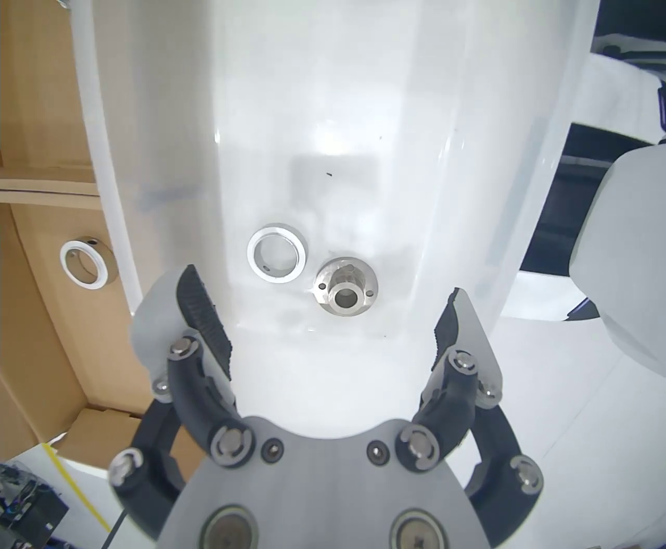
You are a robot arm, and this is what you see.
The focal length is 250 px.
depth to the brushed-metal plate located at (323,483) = 5.2 centimeters.
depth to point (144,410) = 31.6 centimeters.
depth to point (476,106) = 16.5 centimeters.
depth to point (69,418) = 30.4 centimeters.
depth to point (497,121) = 16.7 centimeters.
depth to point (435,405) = 7.1 centimeters.
